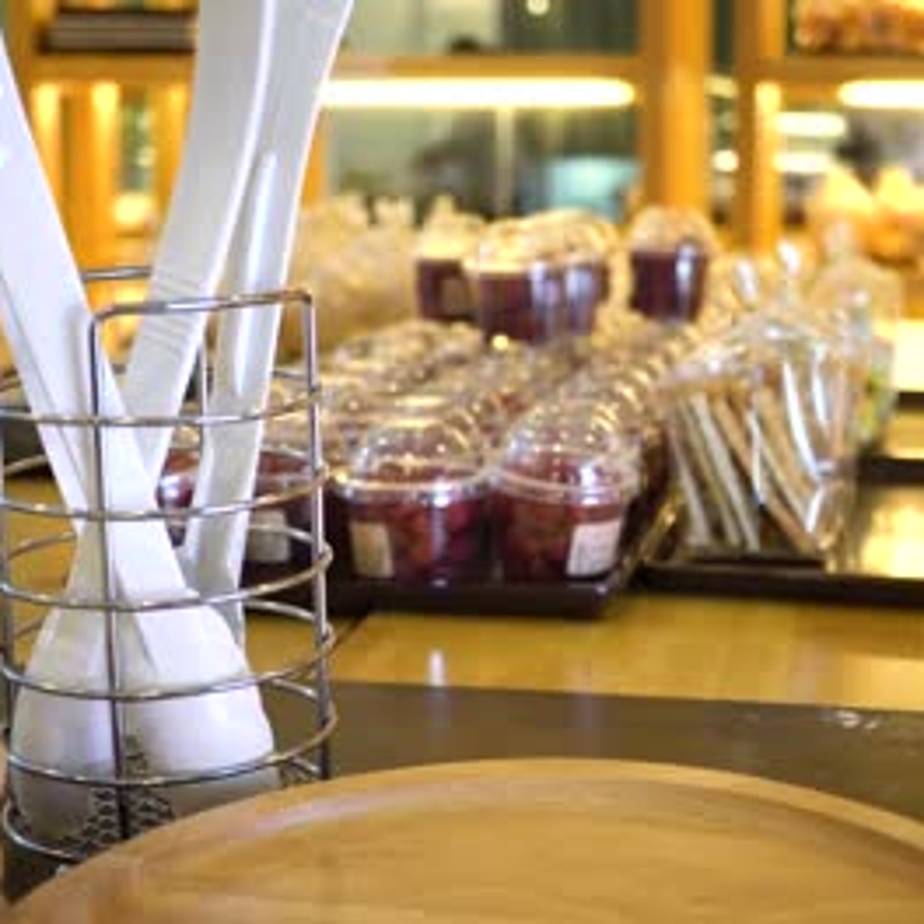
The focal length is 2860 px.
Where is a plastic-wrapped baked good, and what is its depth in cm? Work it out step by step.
Position in the image: (764, 439)
Opposite edges: (747, 554), (785, 320)
Apparent span = √((785 - 747)² + (554 - 320)²) = 237 px
Physical span ≈ 15.6 cm
Distance = focal length × physical span / apparent span = 2860 × 15.6 / 237 = 188.3 cm
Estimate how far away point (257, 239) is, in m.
1.286
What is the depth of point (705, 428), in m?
1.873
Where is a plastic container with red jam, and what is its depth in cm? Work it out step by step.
Position in the image: (561, 495)
Opposite edges: (540, 579), (586, 407)
Apparent span = √((586 - 540)² + (579 - 407)²) = 178 px
Physical span ≈ 10.9 cm
Distance = focal length × physical span / apparent span = 2860 × 10.9 / 178 = 175.1 cm
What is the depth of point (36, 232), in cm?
123.1
